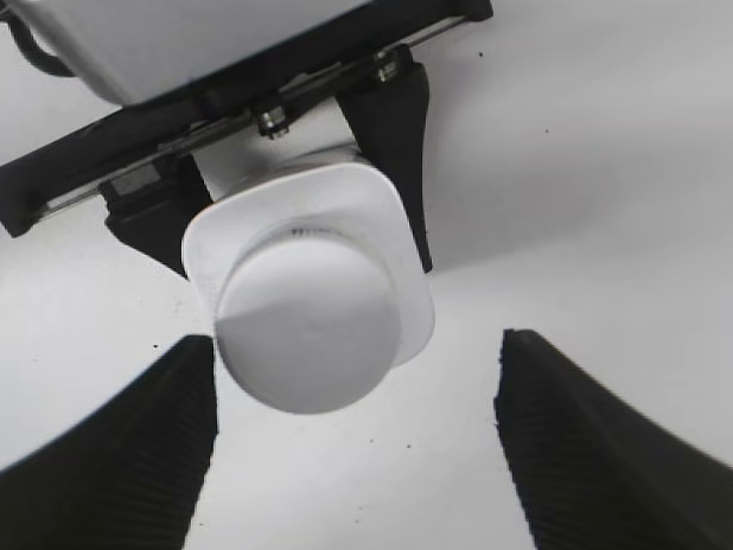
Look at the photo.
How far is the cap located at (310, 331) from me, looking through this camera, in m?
0.121
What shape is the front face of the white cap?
Round, like a circle
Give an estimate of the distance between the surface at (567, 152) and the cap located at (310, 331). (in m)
0.152
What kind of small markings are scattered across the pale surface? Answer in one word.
Specks
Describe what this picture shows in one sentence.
A white object with a round cap sits between the black jaws of a gripper above a pale, speckled surface, with two blurry dark shapes in the foreground.
